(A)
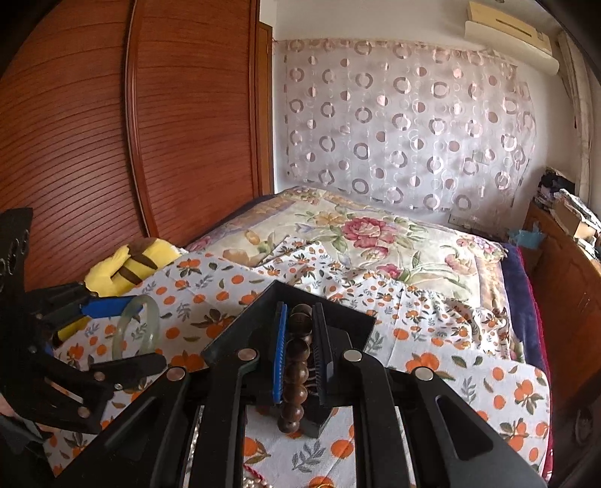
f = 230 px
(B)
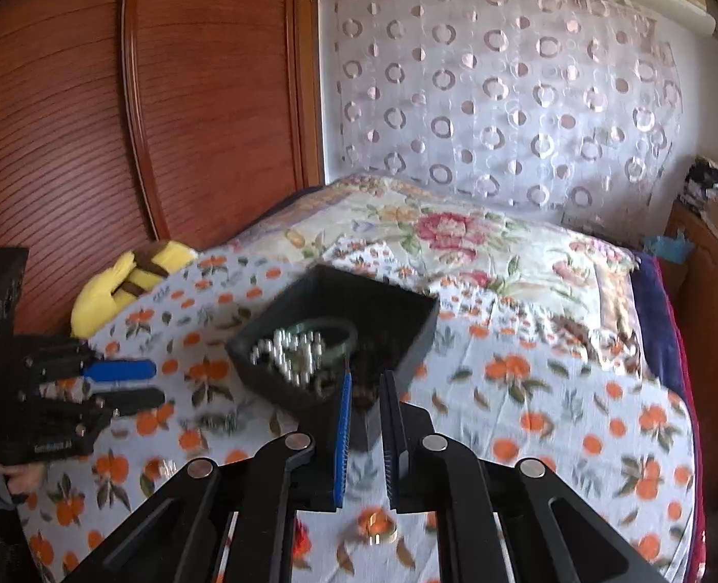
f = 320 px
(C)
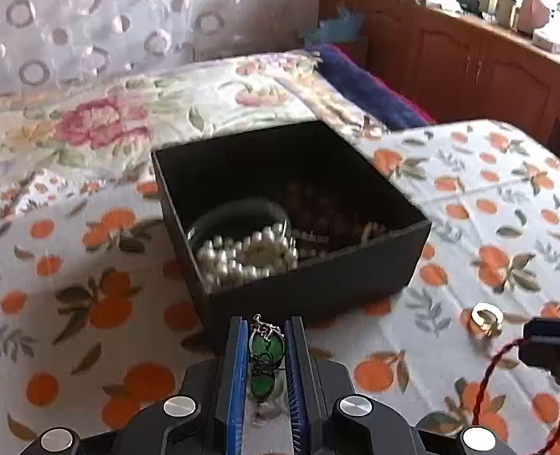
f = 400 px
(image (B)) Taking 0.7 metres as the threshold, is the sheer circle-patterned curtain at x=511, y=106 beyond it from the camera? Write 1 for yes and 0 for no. 1
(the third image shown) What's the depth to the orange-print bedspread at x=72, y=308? 0.219 metres
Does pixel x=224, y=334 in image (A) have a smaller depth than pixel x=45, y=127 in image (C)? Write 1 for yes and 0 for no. 1
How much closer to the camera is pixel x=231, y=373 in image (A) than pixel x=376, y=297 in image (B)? 0.215 metres
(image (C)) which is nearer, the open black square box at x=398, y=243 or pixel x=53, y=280 the open black square box at x=398, y=243
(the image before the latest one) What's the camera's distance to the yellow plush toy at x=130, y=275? 0.538 metres
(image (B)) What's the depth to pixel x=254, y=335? 0.248 metres
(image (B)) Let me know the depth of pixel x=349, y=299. 0.298 metres
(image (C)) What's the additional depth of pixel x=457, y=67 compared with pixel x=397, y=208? 1.178 metres
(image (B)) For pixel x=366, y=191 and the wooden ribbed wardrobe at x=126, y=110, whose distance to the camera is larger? pixel x=366, y=191
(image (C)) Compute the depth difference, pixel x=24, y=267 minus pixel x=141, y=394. 0.057 metres
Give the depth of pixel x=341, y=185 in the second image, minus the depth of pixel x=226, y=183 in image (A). 0.235 metres
